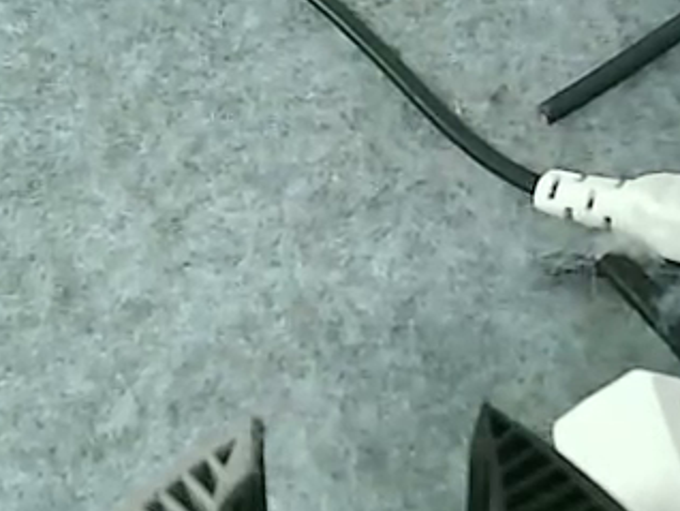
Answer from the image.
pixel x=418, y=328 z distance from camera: 18 centimetres.
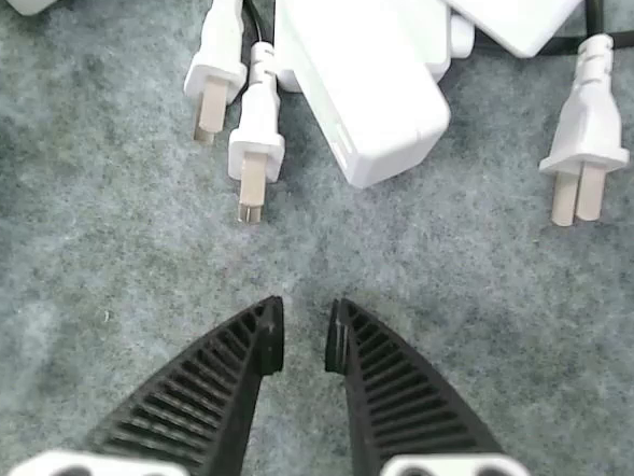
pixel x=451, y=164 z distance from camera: 14 centimetres.
